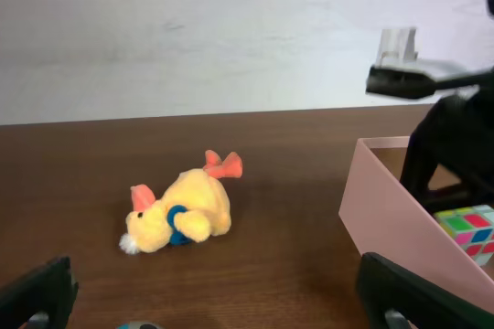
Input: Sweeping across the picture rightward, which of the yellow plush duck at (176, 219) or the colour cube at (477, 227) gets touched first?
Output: the yellow plush duck
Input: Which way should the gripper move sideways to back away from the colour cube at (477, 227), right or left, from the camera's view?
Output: left
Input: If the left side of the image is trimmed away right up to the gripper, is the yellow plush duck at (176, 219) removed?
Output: yes
